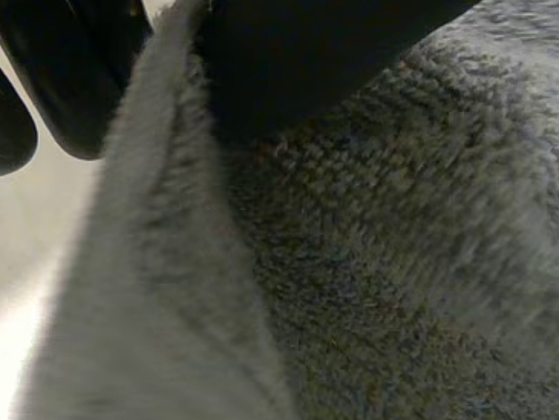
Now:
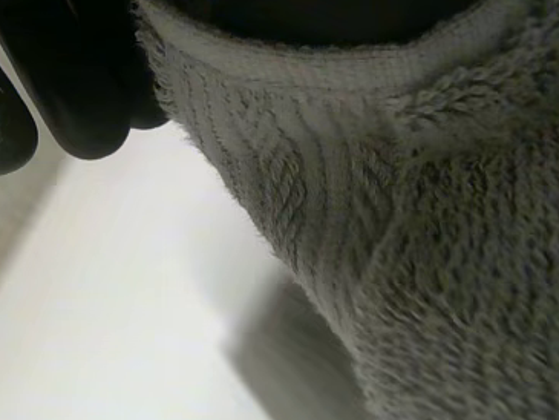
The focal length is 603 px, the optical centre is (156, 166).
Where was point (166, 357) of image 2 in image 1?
out of view
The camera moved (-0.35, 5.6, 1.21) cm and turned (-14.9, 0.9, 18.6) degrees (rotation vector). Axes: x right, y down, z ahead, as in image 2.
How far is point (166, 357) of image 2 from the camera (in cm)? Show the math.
Match in image 1: out of view, so can't triangulate
Depth by eye ≈ 32.0 cm
